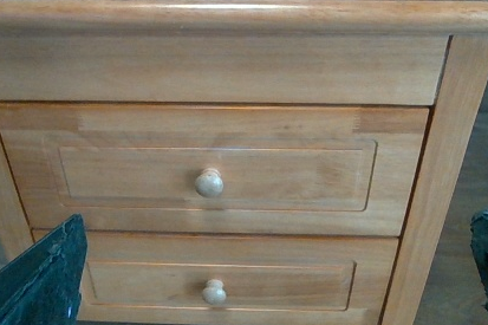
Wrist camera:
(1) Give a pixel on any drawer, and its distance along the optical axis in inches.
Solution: <208, 168>, 16.6 inches
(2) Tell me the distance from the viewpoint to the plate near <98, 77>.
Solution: I can't tell, because I don't see any plate.
